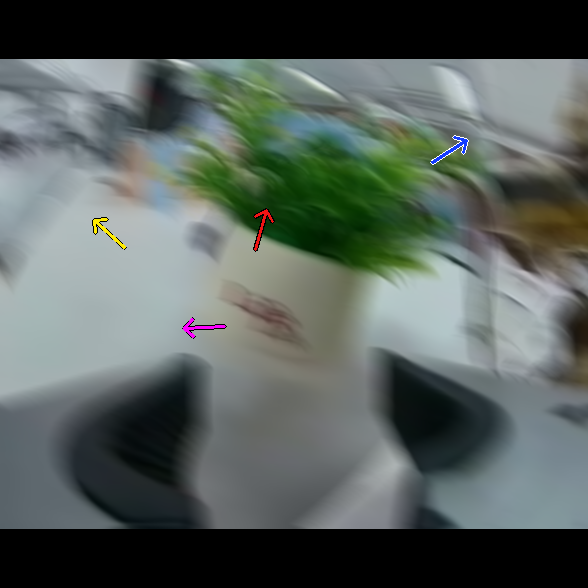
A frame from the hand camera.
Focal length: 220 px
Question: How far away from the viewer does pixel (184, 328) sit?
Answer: 15.0 centimeters

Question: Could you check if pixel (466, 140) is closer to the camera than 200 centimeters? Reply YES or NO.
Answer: NO

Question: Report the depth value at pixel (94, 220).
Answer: 21.4 centimeters

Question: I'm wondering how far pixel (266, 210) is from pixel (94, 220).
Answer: 24.8 centimeters

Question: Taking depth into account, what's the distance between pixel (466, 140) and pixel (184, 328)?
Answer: 527.2 centimeters

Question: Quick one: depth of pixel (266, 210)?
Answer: 12.9 centimeters

